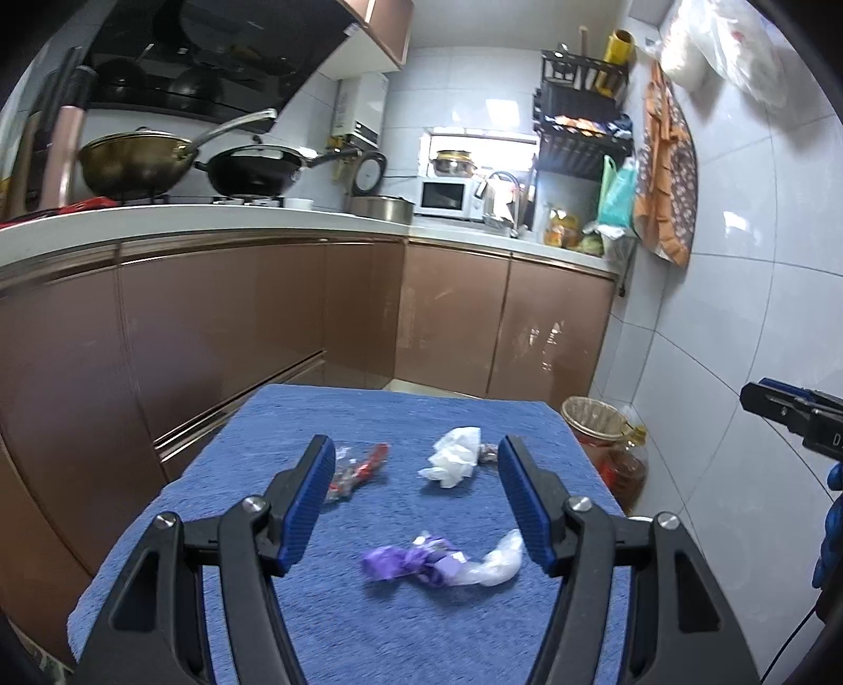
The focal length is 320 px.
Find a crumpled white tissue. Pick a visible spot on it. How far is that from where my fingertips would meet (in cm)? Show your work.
Where the fingertips would meet: pixel (417, 438), depth ≈ 13.1 cm
Crumpled white tissue: pixel (452, 455), depth ≈ 39.0 cm
Ahead = object depth − fingertip depth = 39.0 − 13.1 = 25.9 cm
Right of the fingertips ≈ 4.4 cm
Down from the fingertips ≈ 9.2 cm
Total distance = √(ahead² + right² + down²) = √(25.9² + 4.4² + 9.2²) = 27.8 cm
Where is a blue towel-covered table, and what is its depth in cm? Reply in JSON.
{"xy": [369, 621], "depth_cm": 20.9}
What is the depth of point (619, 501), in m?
0.802
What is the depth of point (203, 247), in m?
0.439
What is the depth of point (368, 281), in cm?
108.8
